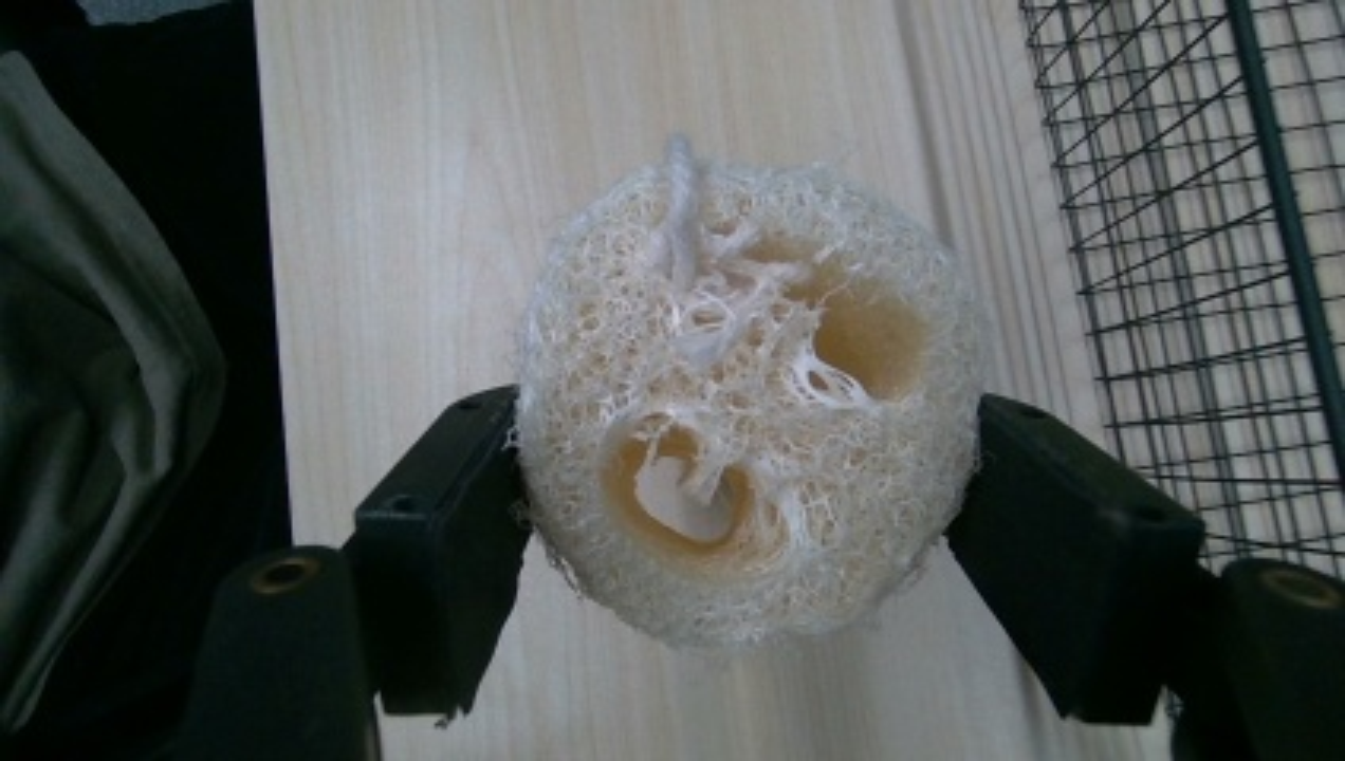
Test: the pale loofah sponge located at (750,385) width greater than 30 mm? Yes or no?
Yes
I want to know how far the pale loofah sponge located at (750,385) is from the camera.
69 mm from the camera.
